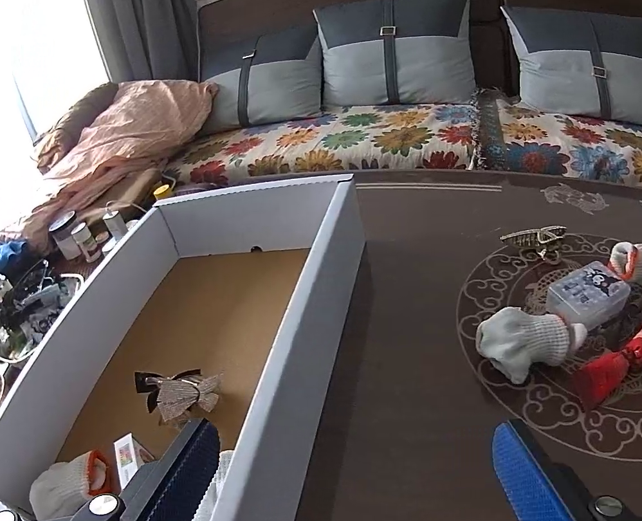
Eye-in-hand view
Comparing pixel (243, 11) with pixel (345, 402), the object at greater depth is pixel (243, 11).
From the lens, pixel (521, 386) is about 31.7 centimeters away.
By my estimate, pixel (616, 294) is 33.2 centimeters from the camera.
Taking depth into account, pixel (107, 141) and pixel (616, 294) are 142.9 centimeters apart.
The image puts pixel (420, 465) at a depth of 28.3 centimeters.
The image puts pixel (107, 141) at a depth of 119.0 centimeters.
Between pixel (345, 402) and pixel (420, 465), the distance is 9.5 centimeters.
